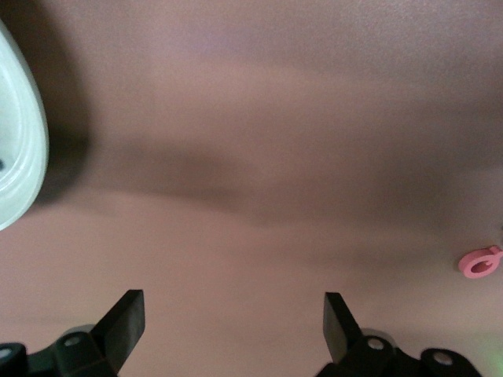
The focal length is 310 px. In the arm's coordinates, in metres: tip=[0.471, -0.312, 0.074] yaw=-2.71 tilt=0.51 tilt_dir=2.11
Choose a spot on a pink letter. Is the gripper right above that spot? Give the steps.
Pink letter: pixel (480, 262)
Spot straight below the gripper: (233, 212)
Offset right in the image ≈ 0.233 m
Offset up in the image ≈ -0.078 m
Image right, in the arm's axes = (cos(yaw), sin(yaw)) = (cos(-2.71), sin(-2.71)) = (-0.908, -0.418)
Image up, in the arm's axes = (-sin(yaw), cos(yaw)) = (0.418, -0.908)
Move = offset right · image right + offset up · image up = 0.233 · (-0.908, -0.418) + (-0.078) · (0.418, -0.908) = (-0.244, -0.027) m
New position = tip + move = (0.471, -0.312) + (-0.244, -0.027) = (0.227, -0.339) m
Distance to move = √((-0.244)² + (-0.027)²) = 0.245 m
Lined up (within 0.02 m)? 0.245 ≥ 0.02, so no
